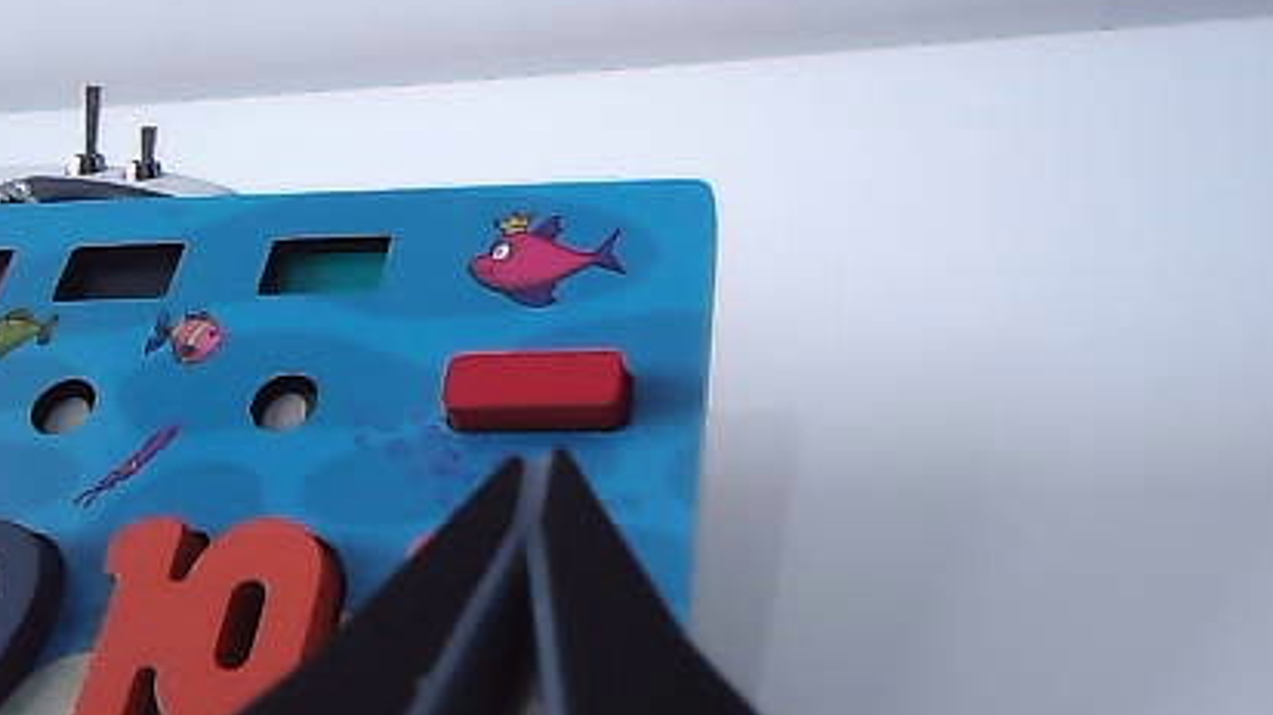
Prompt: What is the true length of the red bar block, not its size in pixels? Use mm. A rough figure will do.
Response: 33

